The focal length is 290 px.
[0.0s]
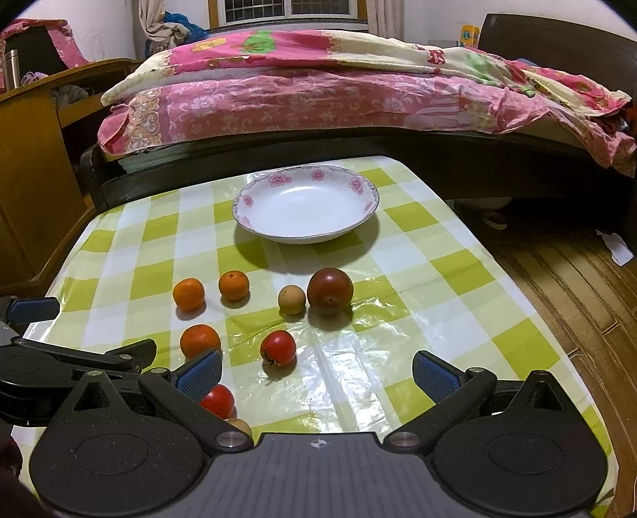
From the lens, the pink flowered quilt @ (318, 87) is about 0.415 m away.
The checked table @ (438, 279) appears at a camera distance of 0.290 m.
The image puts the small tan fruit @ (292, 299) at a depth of 0.259 m.
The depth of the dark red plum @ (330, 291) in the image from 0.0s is 0.246 m.
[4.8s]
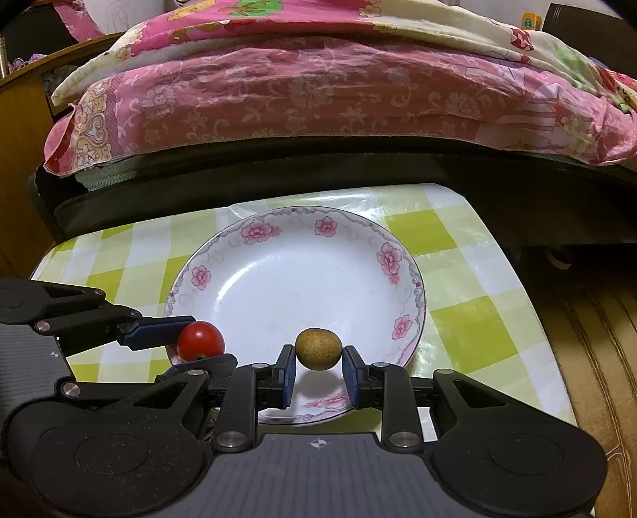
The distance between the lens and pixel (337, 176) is 0.302 m.
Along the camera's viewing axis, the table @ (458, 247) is 0.249 m out.
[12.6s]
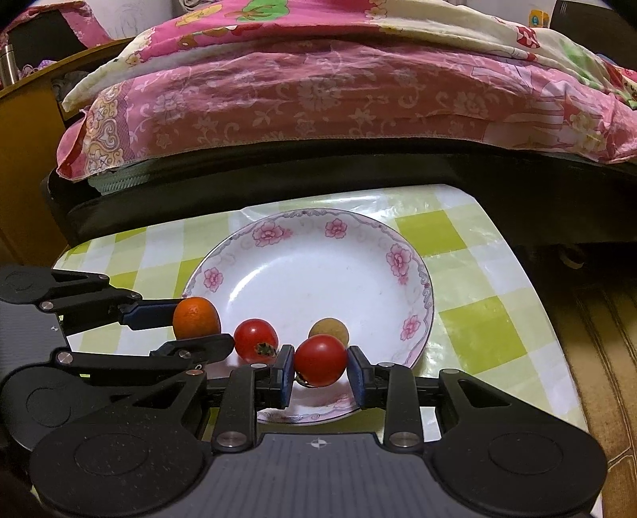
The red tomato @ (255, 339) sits 0.180 m from the camera.
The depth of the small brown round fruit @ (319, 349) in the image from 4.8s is 0.134 m.
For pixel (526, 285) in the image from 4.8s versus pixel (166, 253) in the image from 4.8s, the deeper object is pixel (526, 285) in the image from 4.8s.
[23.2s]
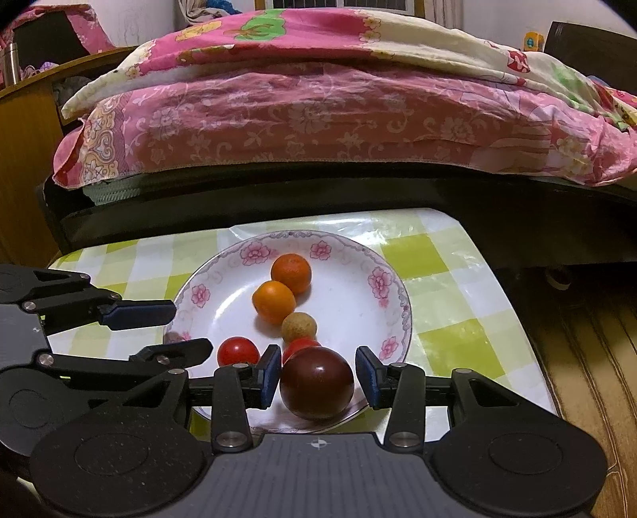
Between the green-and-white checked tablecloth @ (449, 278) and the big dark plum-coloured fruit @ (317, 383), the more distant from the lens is the green-and-white checked tablecloth.
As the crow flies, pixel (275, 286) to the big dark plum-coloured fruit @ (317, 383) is 0.103 m.
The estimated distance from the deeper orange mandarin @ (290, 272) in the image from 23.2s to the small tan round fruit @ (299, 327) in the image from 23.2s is 0.050 m.
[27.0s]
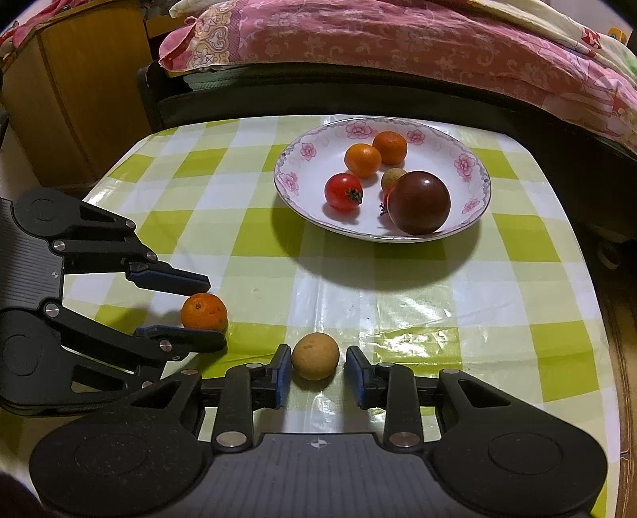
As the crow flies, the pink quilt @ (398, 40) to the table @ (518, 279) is 0.297 m.
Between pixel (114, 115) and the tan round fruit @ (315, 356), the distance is 0.892 m.
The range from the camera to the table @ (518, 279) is 0.187 m.
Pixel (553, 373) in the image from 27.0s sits 0.142 m from the camera.
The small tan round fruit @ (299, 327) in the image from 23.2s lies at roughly 0.204 m from the camera.
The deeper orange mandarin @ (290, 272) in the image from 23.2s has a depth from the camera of 0.235 m.
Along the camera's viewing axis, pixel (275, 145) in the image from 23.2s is 0.285 m out.
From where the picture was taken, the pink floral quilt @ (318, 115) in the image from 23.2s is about 0.265 m away.
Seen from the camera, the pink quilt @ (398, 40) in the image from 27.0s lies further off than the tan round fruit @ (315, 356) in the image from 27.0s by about 0.119 m.
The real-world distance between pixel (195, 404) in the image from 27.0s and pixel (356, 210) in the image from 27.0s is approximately 0.193 m.
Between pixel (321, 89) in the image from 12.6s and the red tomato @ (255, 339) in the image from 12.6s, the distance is 0.237 m.
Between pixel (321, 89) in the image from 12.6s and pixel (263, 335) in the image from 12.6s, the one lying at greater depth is pixel (321, 89) in the image from 12.6s.
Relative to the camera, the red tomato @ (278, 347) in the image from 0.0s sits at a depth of 0.219 m.
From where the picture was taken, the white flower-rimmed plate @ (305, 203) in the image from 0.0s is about 0.391 m away.
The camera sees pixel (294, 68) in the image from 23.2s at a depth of 0.261 m.
